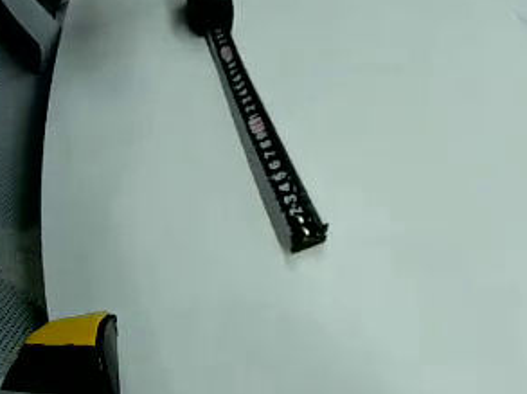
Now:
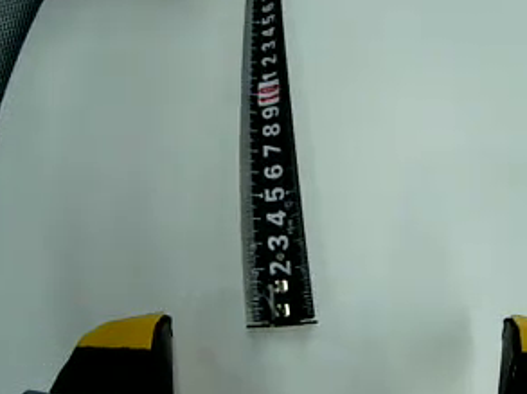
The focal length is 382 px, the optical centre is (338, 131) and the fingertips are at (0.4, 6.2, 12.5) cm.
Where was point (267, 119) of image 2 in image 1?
[264, 148]
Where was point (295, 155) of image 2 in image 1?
[295, 171]
